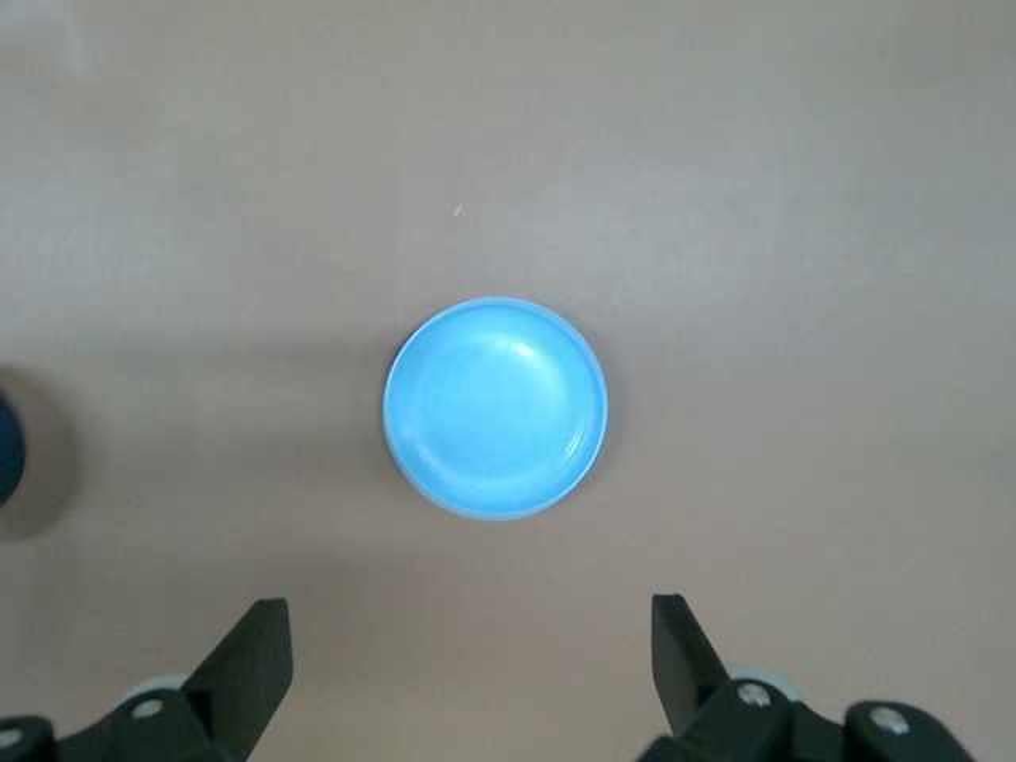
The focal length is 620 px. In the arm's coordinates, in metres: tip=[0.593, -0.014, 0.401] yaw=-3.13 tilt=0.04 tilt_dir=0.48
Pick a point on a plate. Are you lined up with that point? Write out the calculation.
Plate: pixel (496, 392)
Spot straight below the gripper: (510, 391)
Gap right in the picture ≈ -0.013 m
Gap up in the picture ≈ -0.001 m
Picture right, in the arm's axes = (cos(yaw), sin(yaw)) = (cos(-3.13), sin(-3.13)) = (-1.000, -0.012)
Picture up, in the arm's axes = (-sin(yaw), cos(yaw)) = (0.012, -1.000)
Move = gap right · picture right + gap up · picture up = -0.013 · (-1.000, -0.012) + (-0.001) · (0.012, -1.000) = (0.013, 0.001) m
Target = tip + move = (0.593, -0.014) + (0.013, 0.001) = (0.606, -0.013) m
Distance to move = √(0.013² + 0.001²) = 0.013 m
Lined up (within 0.02 m)? 0.013 < 0.02, so yes
